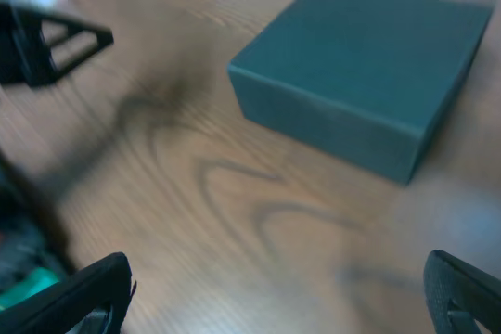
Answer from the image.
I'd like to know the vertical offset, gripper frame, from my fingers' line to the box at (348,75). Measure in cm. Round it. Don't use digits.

three centimetres up

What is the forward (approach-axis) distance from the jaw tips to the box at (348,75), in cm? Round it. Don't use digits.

twenty centimetres

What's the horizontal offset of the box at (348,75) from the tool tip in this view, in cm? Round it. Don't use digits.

seven centimetres right

